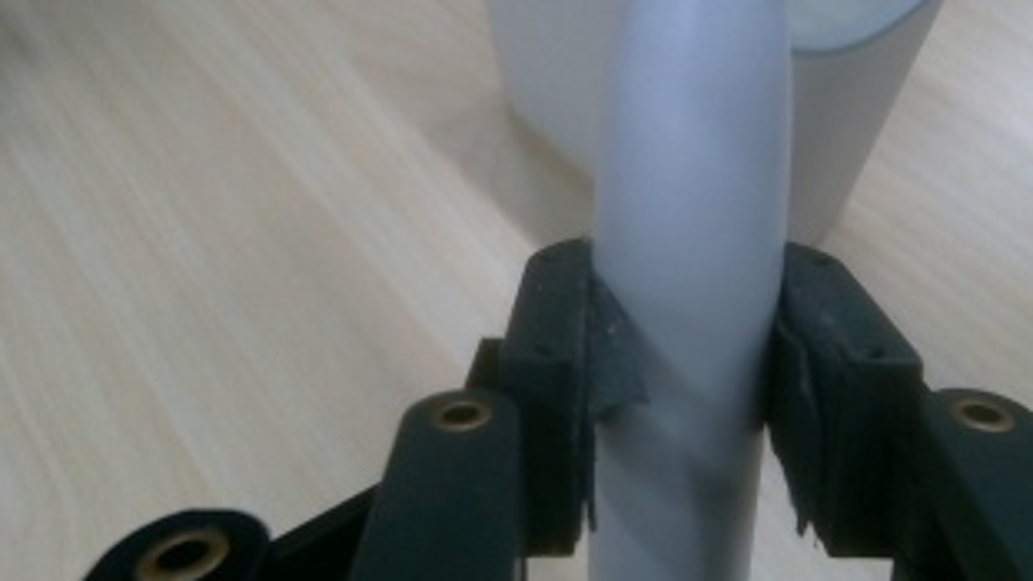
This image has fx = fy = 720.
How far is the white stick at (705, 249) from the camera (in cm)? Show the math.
Real span: about 2.3 cm
Edge pixels: (592, 244), (781, 254)
Apparent span = sqrt((781 - 592)^2 + (254 - 244)^2) = 189 px
Distance = focal length * real span / apparent span = 720 * 2.3 / 189 = 8.8 cm
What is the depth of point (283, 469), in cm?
22.2
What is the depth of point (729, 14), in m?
0.081
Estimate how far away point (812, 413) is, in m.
0.078
